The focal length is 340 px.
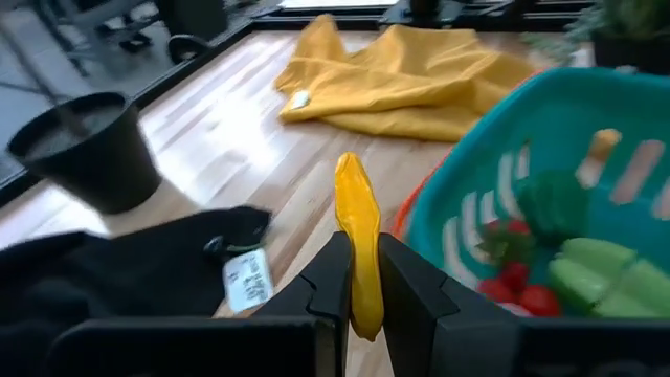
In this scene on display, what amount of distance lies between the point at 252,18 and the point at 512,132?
26.92 inches

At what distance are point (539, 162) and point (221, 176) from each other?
12.77 inches

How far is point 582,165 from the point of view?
0.921ft

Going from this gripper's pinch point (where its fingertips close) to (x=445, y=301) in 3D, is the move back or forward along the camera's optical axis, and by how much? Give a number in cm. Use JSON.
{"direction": "back", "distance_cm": 4.6}

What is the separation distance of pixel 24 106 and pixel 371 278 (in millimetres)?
4053

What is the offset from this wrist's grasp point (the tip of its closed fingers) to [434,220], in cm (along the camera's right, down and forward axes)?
(4.4, -0.3, 7.7)

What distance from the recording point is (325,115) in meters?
0.423

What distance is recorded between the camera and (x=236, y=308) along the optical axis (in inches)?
10.47

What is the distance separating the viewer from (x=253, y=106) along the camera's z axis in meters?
0.497

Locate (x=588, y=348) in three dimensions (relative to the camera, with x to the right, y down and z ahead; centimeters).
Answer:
(2.7, 1.7, 3.6)

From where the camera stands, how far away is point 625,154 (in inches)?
10.21

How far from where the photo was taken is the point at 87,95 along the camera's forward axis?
0.381m

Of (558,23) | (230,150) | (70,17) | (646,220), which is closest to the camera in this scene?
(646,220)

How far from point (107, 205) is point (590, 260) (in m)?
0.434

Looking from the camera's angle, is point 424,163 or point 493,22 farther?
point 493,22

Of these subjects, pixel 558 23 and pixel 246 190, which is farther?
pixel 558 23

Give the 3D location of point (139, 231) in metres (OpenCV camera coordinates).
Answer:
(-0.192, 0.040, 0.328)

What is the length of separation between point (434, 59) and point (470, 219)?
1.089ft

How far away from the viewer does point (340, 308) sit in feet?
0.211

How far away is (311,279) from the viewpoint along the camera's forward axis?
0.237 feet

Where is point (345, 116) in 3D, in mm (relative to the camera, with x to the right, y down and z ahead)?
(11, -90, 409)

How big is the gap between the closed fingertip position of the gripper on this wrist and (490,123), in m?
0.143

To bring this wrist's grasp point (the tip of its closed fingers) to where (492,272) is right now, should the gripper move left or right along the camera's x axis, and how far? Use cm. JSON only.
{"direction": "right", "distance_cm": 9.9}

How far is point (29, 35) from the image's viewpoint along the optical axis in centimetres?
354.8

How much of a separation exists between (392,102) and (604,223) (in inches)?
9.21

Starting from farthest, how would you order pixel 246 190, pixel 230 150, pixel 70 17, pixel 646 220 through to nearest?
1. pixel 70 17
2. pixel 230 150
3. pixel 246 190
4. pixel 646 220
